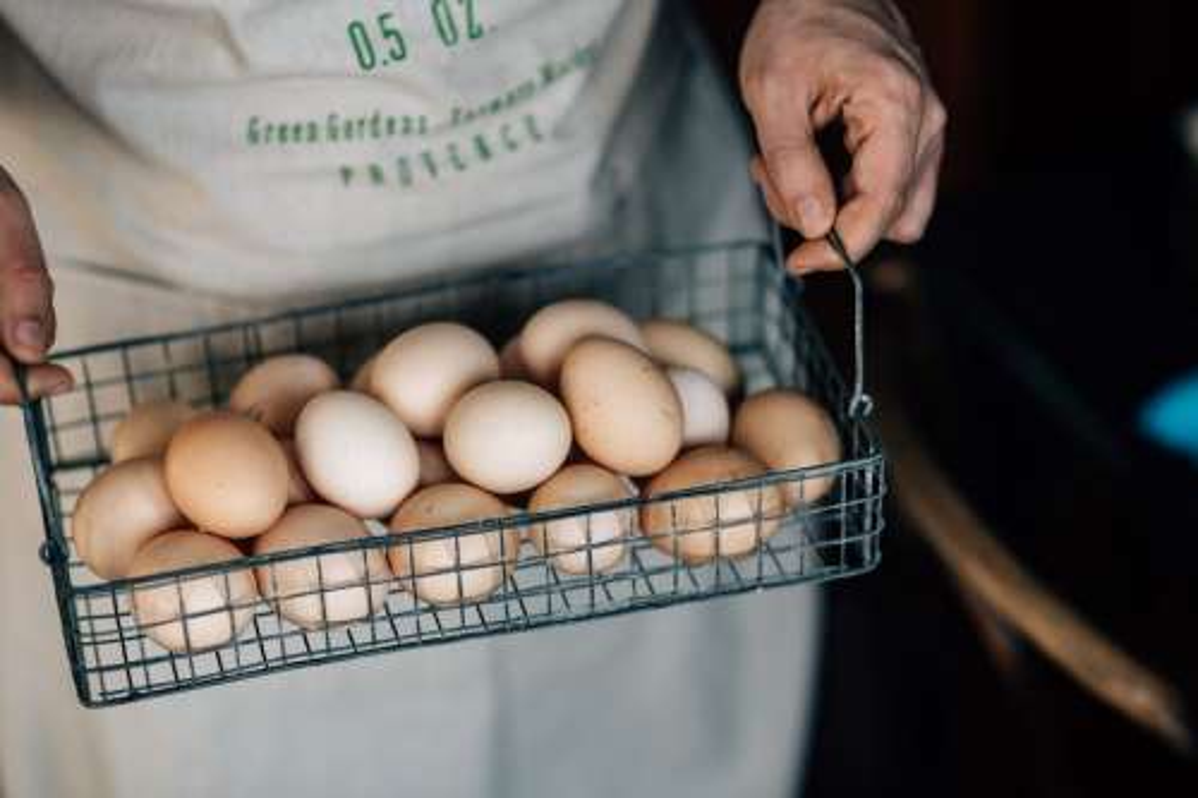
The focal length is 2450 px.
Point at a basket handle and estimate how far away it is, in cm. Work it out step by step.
Position in the image: (858, 319)
Edges: (830, 231), (873, 410)
Size in the image = √((873 - 830)² + (410 - 231)²) = 184 px
Actual size ≈ 7.0 cm
Distance = focal length · actual size / size in the image = 2450 · 7.0 / 184 = 93.2 cm
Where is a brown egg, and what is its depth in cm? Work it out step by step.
Position in the image: (710, 511)
Edges: (640, 521), (779, 494)
Size in the image = √((779 - 640)² + (521 - 494)²) = 142 px
Actual size ≈ 5.4 cm
Distance = focal length · actual size / size in the image = 2450 · 5.4 / 142 = 93.2 cm
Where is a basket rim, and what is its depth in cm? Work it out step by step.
Position in the image: (497, 523)
Edges: (73, 588), (885, 458)
Size in the image = √((885 - 73)² + (588 - 458)²) = 822 px
Actual size ≈ 29.6 cm
Distance = focal length · actual size / size in the image = 2450 · 29.6 / 822 = 88.2 cm
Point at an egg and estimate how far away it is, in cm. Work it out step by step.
Position in the image: (324, 571)
Edges: (262, 535), (382, 607)
Size in the image = √((382 - 262)² + (607 - 535)²) = 140 px
Actual size ≈ 5.2 cm
Distance = focal length · actual size / size in the image = 2450 · 5.2 / 140 = 91.0 cm
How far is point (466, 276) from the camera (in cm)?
110.1
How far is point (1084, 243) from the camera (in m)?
1.378
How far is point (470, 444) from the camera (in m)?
0.936
